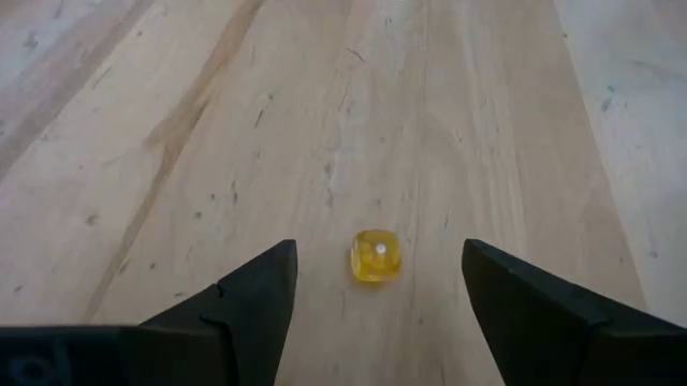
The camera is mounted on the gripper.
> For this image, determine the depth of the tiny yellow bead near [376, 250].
It's about 11 cm away.
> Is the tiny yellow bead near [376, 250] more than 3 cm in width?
no
